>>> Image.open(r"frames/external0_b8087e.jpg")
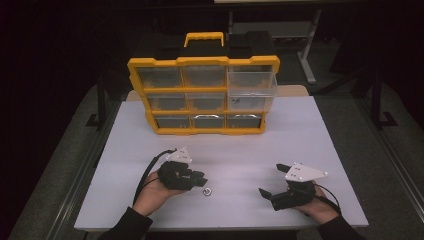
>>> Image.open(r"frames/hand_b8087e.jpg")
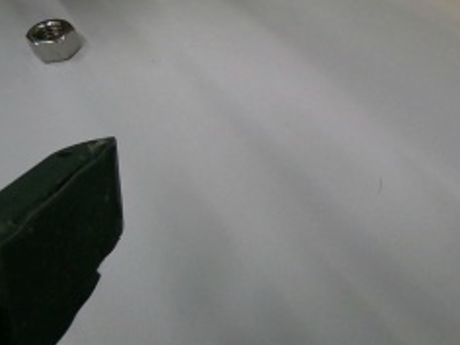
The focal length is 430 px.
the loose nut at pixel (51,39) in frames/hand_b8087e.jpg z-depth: 207 mm
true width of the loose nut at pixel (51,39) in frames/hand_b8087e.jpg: 23 mm
